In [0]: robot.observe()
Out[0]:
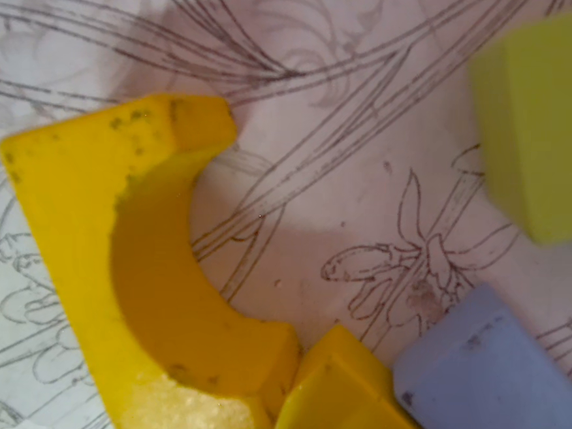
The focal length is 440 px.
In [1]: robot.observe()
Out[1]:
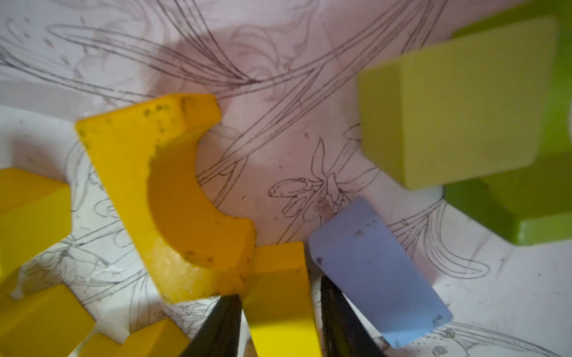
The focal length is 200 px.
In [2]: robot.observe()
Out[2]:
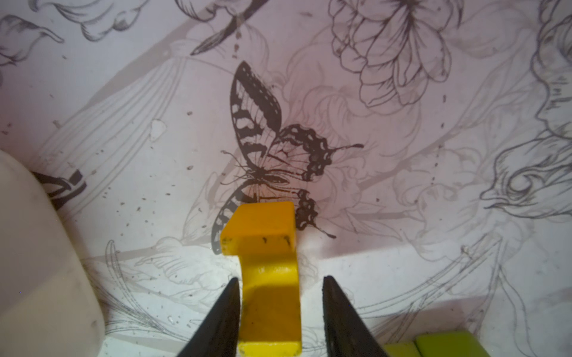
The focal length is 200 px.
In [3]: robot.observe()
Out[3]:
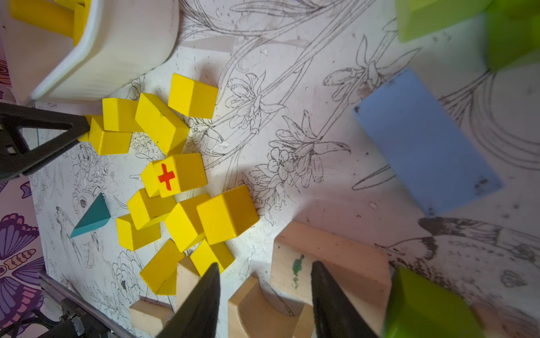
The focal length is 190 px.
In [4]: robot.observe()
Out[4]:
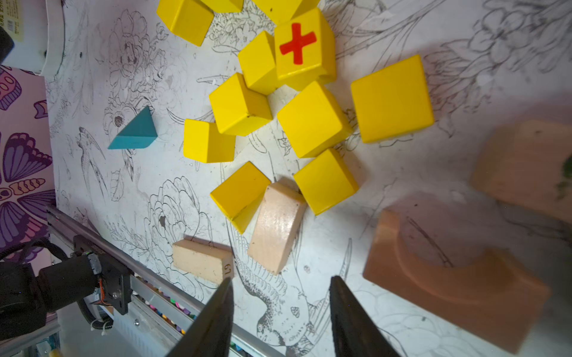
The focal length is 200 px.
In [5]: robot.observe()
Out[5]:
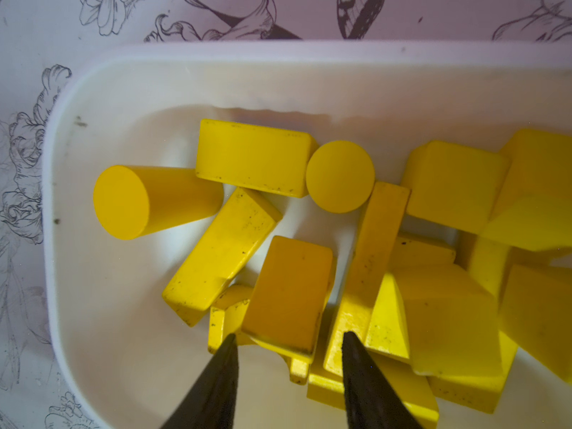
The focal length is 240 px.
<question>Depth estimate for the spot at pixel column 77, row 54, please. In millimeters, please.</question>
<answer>about 174mm</answer>
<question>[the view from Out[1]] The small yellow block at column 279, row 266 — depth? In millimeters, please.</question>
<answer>about 82mm</answer>
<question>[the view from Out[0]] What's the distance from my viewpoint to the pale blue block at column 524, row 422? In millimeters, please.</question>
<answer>about 82mm</answer>
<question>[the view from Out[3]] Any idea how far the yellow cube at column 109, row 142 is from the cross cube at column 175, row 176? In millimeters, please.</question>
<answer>about 127mm</answer>
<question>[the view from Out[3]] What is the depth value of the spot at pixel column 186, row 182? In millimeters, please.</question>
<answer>about 156mm</answer>
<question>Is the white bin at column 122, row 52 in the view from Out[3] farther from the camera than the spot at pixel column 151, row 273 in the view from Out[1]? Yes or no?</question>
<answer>yes</answer>
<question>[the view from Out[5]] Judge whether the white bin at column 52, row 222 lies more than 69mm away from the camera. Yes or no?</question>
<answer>yes</answer>
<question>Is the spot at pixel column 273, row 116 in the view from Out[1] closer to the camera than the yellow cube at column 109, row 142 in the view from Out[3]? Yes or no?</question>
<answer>yes</answer>
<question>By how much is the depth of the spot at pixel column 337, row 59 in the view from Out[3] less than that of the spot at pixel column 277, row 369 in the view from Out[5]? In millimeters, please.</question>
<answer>36mm</answer>
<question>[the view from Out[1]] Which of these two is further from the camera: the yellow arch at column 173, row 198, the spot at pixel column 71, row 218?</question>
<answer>the spot at pixel column 71, row 218</answer>
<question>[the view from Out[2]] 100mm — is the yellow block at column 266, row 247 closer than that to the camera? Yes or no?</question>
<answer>yes</answer>
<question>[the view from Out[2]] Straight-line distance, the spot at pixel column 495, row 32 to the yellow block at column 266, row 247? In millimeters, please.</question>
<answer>about 121mm</answer>
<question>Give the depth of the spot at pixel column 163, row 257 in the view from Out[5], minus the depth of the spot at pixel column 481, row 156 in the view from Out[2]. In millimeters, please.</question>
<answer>76mm</answer>
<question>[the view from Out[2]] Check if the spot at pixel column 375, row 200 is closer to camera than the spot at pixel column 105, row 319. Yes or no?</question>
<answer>yes</answer>
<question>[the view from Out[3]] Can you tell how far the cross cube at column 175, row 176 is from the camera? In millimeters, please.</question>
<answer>about 151mm</answer>
